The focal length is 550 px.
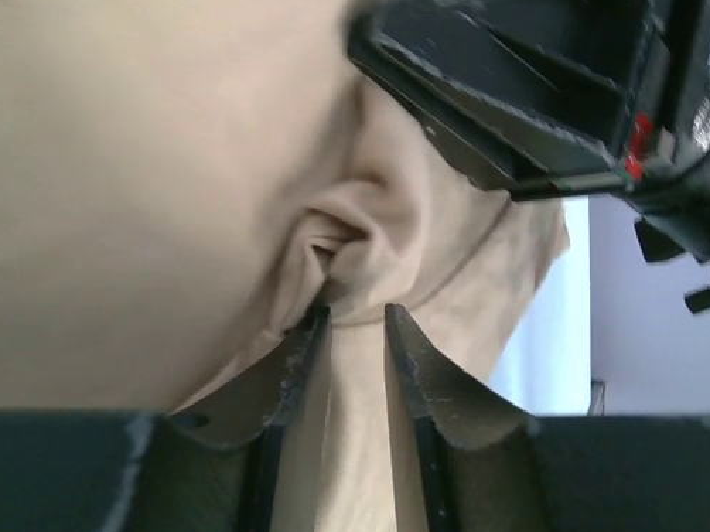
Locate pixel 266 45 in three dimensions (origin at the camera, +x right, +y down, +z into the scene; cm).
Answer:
(-2.0, -4.9, 12.2)

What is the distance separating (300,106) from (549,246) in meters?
0.224

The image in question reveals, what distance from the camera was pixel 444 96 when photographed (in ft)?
0.513

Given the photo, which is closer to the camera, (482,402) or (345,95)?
(482,402)

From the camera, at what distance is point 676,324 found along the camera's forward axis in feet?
1.840

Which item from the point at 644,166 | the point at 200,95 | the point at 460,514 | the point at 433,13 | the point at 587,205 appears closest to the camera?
the point at 460,514

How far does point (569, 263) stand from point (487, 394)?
36.7 centimetres

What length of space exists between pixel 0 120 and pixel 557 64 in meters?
0.143

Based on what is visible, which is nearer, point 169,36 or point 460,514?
point 460,514

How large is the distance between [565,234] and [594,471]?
334 millimetres

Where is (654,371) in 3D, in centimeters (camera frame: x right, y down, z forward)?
(33.0, 11.6, 61.0)

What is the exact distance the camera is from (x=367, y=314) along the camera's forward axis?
161mm

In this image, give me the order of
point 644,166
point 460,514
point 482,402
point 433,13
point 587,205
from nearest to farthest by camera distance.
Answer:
point 460,514
point 482,402
point 433,13
point 644,166
point 587,205

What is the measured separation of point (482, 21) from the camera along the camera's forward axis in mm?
153

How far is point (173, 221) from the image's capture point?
104 mm

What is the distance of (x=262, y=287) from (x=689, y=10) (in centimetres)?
16.4

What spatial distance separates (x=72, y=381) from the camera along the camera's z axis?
0.092m

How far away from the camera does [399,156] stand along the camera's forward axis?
158 millimetres

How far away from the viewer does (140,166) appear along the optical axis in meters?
0.097

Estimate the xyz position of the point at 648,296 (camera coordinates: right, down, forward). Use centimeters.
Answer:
(29.7, 3.0, 55.8)

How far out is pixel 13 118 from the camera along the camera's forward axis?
8.0 centimetres

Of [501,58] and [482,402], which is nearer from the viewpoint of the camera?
[482,402]
